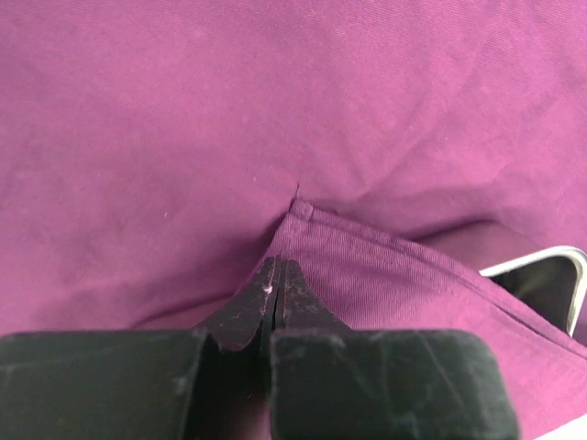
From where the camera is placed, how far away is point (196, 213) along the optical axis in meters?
0.15

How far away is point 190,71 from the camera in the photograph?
0.411ft

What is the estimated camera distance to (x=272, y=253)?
0.496 feet

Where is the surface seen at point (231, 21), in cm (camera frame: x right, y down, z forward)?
(-2.2, -6.9, 12.1)

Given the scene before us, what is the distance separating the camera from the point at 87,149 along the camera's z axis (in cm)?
12.8

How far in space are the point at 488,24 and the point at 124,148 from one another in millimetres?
152

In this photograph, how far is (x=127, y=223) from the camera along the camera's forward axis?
5.69 inches

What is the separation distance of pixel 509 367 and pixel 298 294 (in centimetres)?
13.9

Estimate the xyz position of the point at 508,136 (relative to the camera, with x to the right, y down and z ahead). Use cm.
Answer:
(10.2, -4.3, 17.1)

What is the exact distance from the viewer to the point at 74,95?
0.12 m

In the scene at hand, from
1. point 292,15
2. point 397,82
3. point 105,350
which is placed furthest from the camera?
point 397,82

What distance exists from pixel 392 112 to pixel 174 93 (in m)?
0.09

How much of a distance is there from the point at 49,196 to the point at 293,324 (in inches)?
4.33

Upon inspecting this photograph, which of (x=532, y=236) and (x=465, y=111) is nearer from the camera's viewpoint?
(x=465, y=111)

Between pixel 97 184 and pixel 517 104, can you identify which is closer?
pixel 97 184

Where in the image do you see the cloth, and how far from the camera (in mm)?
(385, 275), 150 mm

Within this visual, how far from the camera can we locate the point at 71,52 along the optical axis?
0.11 metres

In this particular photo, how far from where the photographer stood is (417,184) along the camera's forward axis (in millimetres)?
171
